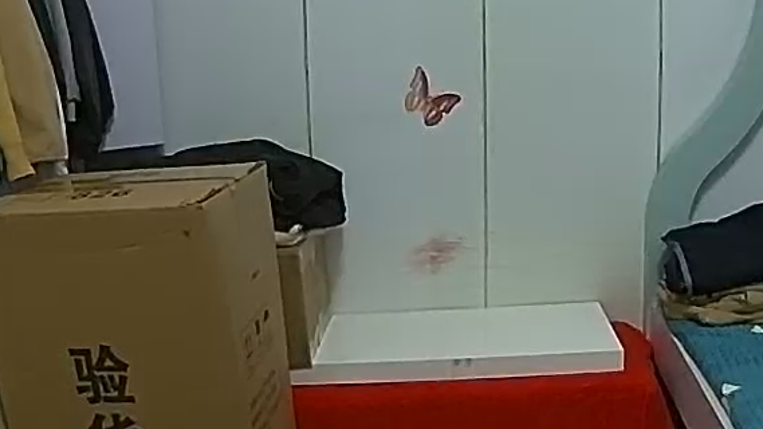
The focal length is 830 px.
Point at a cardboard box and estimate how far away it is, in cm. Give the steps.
Location: (306, 254)
Edges: (307, 231), (307, 368)
Size in the image = 368 - 231 = 137 px
Physical size ~ 28.1 cm
Distance = focal length * physical size / size in the image = 830 * 28.1 / 137 = 170.2 cm
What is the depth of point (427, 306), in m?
1.951
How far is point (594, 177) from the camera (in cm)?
186.6
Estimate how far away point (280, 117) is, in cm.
185.3
